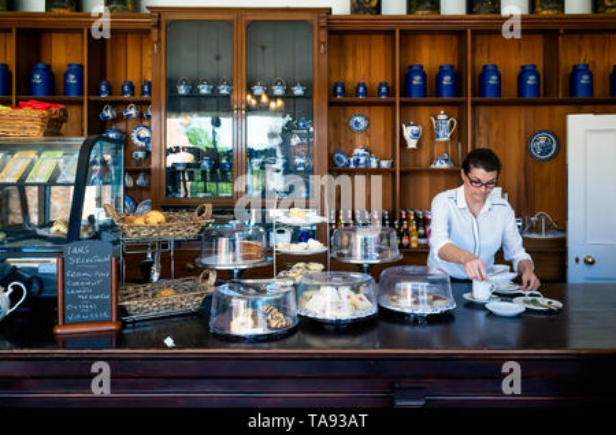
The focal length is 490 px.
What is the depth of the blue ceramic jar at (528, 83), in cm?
379.3
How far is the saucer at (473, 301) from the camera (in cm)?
187.2
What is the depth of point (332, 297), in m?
1.577
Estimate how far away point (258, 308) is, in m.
1.445
